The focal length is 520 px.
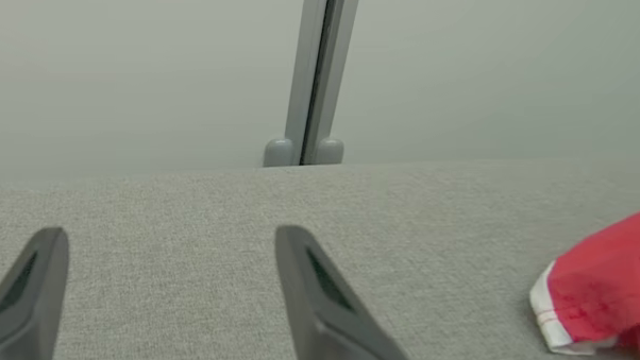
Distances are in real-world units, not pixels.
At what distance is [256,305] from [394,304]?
6.9 cm

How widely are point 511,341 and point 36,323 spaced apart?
0.779 feet

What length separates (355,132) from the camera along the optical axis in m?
0.786

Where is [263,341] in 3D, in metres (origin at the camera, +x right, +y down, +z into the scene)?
(-0.025, 0.073, 0.233)

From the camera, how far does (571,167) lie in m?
0.488

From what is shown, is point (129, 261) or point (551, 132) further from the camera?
point (551, 132)

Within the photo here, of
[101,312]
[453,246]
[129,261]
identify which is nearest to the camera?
[101,312]

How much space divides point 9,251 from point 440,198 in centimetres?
28.5

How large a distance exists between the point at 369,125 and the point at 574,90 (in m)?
0.308

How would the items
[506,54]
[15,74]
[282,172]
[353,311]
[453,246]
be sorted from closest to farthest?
[353,311] < [453,246] < [282,172] < [15,74] < [506,54]

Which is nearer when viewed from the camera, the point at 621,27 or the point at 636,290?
the point at 636,290

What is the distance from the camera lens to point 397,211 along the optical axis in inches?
14.29

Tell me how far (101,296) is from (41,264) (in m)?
0.175

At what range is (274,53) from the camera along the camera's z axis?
68.3cm

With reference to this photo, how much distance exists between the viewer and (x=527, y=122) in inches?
34.30

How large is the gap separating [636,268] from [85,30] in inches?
22.17

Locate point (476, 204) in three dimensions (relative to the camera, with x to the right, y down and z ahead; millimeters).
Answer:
(102, 17, 386)

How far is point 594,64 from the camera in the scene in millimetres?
854

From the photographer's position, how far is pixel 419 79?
2.538ft

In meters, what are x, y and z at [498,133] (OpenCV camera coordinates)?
(0.257, -0.068, 0.865)

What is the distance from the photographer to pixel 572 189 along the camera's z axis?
43.5 cm

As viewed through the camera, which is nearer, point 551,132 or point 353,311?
point 353,311

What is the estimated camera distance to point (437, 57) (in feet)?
2.511
